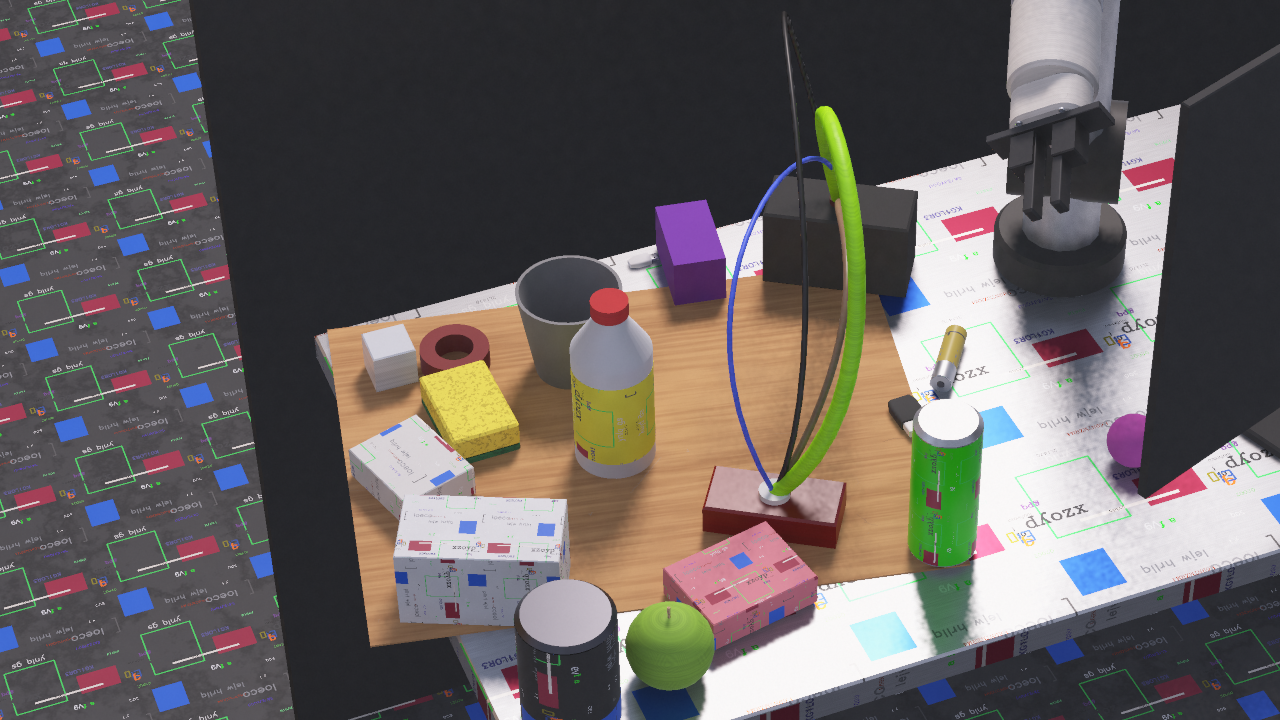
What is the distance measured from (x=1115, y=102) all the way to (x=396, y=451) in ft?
2.162

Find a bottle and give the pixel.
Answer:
(612, 390)

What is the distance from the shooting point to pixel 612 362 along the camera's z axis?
7.932 feet

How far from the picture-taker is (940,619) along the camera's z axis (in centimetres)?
237.2

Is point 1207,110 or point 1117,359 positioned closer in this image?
point 1207,110

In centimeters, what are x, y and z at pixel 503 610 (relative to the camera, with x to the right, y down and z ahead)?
(-10.3, 18.9, 236.4)

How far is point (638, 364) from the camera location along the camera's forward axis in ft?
7.956

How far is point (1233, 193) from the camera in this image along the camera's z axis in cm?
218.9

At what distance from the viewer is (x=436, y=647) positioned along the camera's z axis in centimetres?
334.3

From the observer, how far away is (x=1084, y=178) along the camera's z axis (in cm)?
256.9

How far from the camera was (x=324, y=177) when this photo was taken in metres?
2.891

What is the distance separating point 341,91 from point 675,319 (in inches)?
16.41

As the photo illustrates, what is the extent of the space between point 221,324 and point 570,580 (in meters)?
1.672

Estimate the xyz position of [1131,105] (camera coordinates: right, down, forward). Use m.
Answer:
(0.504, -0.261, 3.218)

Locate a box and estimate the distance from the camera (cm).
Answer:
[476, 556], 233.2 cm

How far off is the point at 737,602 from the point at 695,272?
37.9 cm

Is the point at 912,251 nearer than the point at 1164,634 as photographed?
Yes

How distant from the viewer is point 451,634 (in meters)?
2.371

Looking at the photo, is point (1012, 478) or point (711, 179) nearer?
point (1012, 478)
